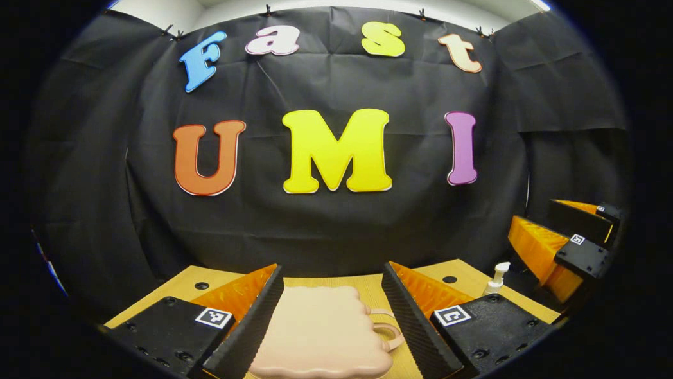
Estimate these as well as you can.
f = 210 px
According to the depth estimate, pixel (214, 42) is 0.509 m from the camera.
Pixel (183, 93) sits 0.520 m from the camera.
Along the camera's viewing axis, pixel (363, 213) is 0.597 m out.
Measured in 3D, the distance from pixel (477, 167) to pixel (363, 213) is 0.478 m.
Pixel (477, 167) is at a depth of 0.633 m.
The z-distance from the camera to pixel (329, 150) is 0.573 m.
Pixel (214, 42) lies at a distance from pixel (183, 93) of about 0.281 m.
